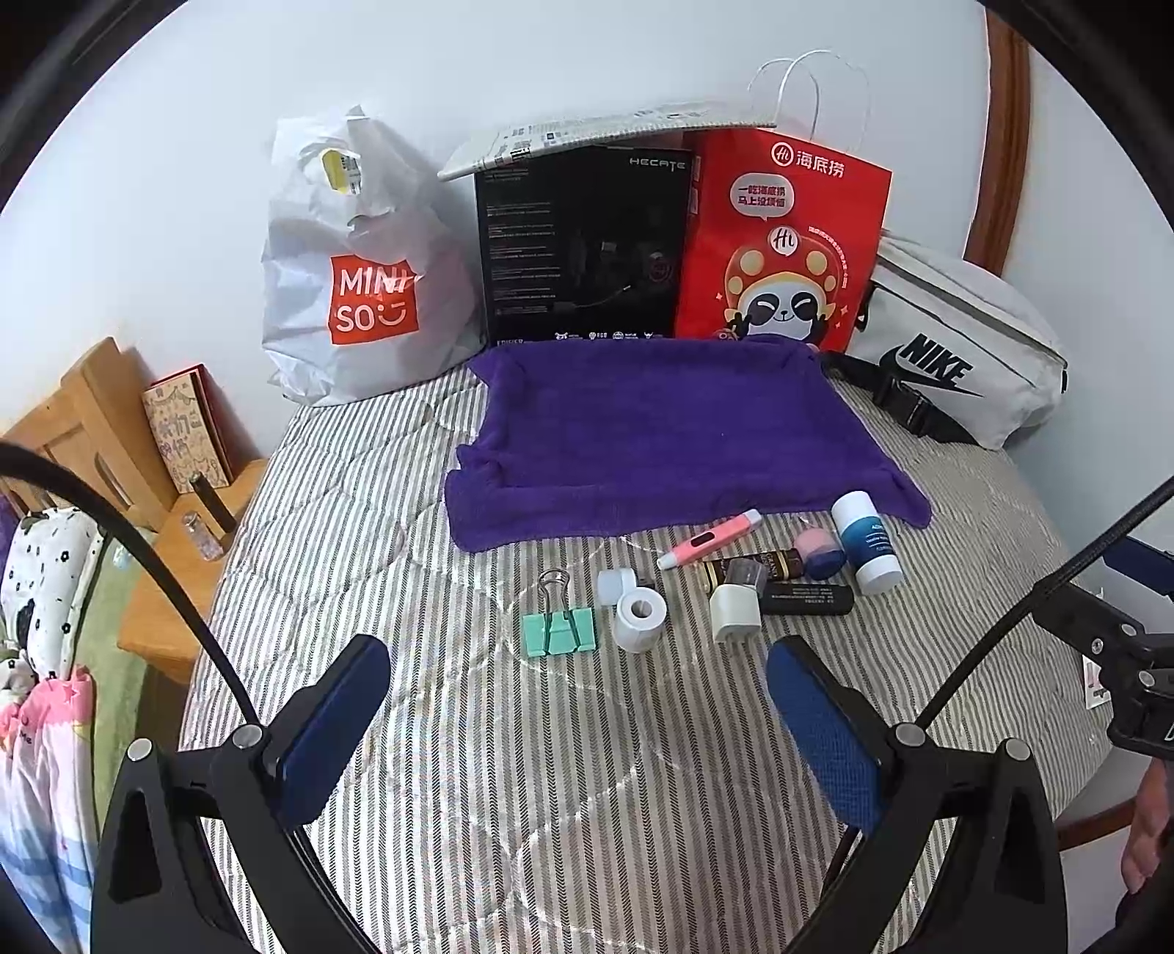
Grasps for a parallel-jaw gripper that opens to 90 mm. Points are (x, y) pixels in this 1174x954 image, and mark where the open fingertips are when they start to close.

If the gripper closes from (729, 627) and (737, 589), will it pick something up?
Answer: No

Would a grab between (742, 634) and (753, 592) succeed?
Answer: No

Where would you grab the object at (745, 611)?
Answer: [[693, 597], [771, 615]]

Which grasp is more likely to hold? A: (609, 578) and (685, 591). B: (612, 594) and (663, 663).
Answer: B

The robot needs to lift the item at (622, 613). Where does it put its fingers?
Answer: [[598, 618], [677, 636]]

